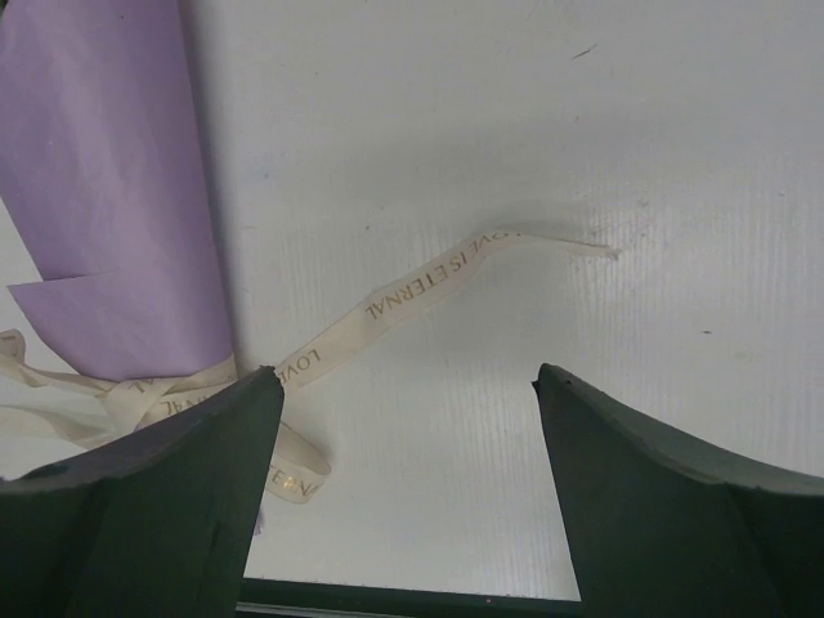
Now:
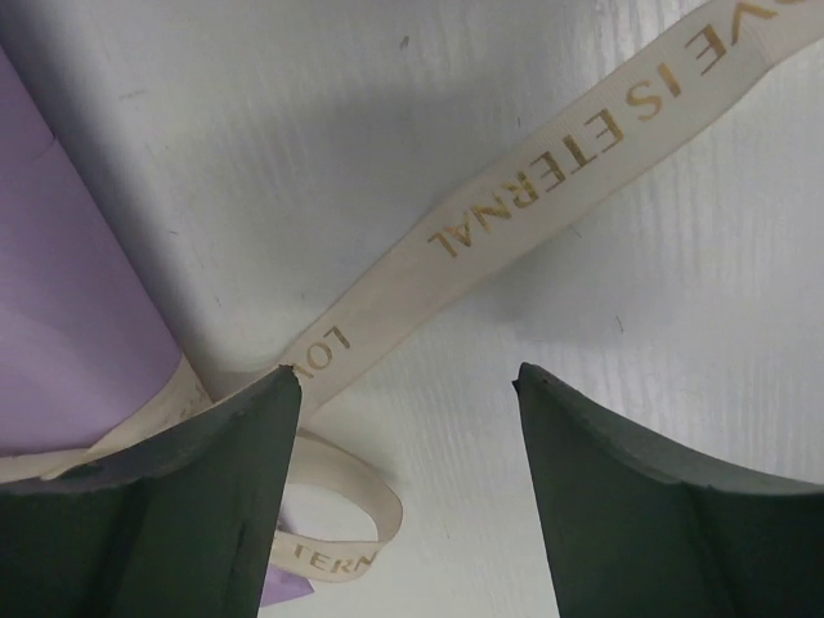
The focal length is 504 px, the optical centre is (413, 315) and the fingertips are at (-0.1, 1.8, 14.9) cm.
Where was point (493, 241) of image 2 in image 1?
[393, 314]
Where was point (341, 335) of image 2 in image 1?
[316, 354]
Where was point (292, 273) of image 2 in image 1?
[299, 319]
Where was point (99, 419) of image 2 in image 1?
[191, 366]
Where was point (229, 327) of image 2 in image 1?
[259, 343]
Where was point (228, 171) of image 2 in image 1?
[281, 266]
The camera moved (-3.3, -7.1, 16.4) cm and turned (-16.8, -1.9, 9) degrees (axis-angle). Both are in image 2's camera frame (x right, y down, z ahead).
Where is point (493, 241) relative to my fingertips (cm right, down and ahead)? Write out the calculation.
Match in image 1: (393, 314)
Lens distortion: small
Without the rotation = (393, 314) rotated by (16.8, 1.9, -9) degrees = (397, 164)
Shift in x = 397 - 493 = -96 px
Pixels from centre = 397 - 413 = -16 px
Depth = (focal length × move right - pixels from centre × move ahead) / shift = (504 × (-3.3) - (-16) × 16.4) / (-96) = (-1663.2 - (-262.4)) / (-96) = -1400.8 / (-96) = 14.6 cm
Right of the camera = (x - centre x) × depth / focal length = (493 - 413) × 14.6 / 504 = 2.3 cm
Down from the camera = (y - centre y) × depth / focal length = (241 - 315) × 14.6 / 504 = -2.1 cm
From the fingertips = (right, down, depth) - fingertips = (2.3, -2.1, 14.6) - (-0.1, 1.8, 14.9) = (2.4, -3.9, -0.3) cm
Is that point where the fingertips would close? no
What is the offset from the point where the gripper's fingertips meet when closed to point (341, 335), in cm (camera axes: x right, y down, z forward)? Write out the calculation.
Match in image 1: (316, 354)
Lens distortion: small
Without the rotation = (316, 354) rotated by (16.8, 1.9, -9) degrees = (327, 219)
Shift in y = 219 - 335 = -116 px
Pixels from centre = 219 - 315 = -96 px
Depth = (focal length × move down - pixels from centre × move ahead) / shift = (504 × (-7.1) - (-96) × 16.4) / (-116) = (-3578.4 - (-1574.4)) / (-116) = -2004 / (-116) = 17.3 cm
Right of the camera = (x - centre x) × depth / focal length = (341 - 413) × 17.3 / 504 = -2.5 cm
Down from the camera = (y - centre y) × depth / focal length = (335 - 315) × 17.3 / 504 = 0.7 cm
From the fingertips = (right, down, depth) - fingertips = (-2.5, 0.7, 17.3) - (-0.1, 1.8, 14.9) = (-2.4, -1.1, 2.4) cm
Is that point where the fingertips would close? no
